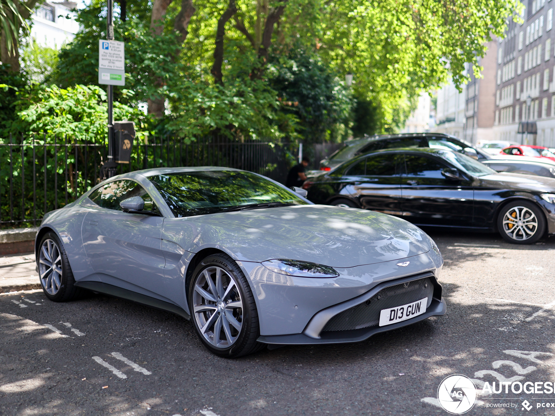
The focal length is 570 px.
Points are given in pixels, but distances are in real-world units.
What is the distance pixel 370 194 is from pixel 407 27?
10.2 metres

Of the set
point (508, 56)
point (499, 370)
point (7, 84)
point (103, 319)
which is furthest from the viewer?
point (508, 56)

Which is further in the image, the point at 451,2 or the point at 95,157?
the point at 451,2

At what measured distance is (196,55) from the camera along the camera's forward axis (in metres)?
24.7

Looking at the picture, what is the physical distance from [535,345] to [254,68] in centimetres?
1367

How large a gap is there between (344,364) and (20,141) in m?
8.17

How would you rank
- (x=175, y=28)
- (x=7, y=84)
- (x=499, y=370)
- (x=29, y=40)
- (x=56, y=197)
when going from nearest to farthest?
(x=499, y=370)
(x=56, y=197)
(x=7, y=84)
(x=175, y=28)
(x=29, y=40)

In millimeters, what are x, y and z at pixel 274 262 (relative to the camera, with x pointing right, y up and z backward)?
(-22, -373, -3894)

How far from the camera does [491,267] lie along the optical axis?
7069 mm

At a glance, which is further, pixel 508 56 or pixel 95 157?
pixel 508 56

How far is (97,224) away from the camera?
544 cm

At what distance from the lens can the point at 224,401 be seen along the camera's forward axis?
134 inches

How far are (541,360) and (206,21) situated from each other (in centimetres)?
2278

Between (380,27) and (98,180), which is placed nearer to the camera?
(98,180)

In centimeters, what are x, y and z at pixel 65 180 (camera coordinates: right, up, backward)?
(-346, 45, -933)

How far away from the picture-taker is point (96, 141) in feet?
31.9

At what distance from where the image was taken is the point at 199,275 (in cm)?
430

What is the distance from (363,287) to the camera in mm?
3841

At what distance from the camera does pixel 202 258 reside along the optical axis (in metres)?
4.36

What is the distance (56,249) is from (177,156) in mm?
5287

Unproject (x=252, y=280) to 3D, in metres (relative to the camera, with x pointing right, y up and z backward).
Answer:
(-0.17, -0.50, -3.92)

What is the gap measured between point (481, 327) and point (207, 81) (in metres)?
12.1

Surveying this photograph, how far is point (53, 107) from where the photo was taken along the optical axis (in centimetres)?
980
